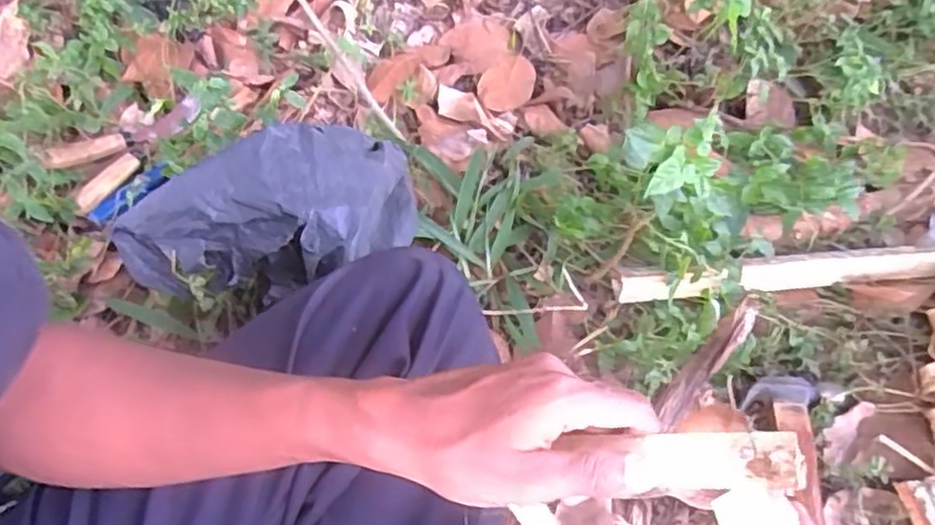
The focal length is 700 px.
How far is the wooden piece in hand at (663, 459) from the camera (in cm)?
32.3
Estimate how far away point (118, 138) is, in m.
0.814
